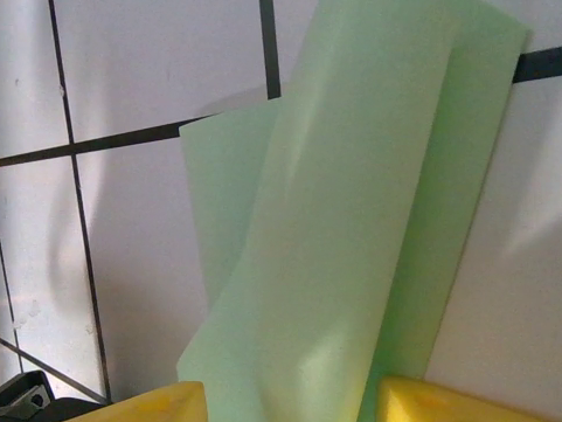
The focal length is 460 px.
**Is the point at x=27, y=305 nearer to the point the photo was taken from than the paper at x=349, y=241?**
no

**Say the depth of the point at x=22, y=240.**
21.5 cm

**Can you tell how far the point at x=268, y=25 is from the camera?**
10.0 cm

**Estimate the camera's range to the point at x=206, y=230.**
12.3 cm

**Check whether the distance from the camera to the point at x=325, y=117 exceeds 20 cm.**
no

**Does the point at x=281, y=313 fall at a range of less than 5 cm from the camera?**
no

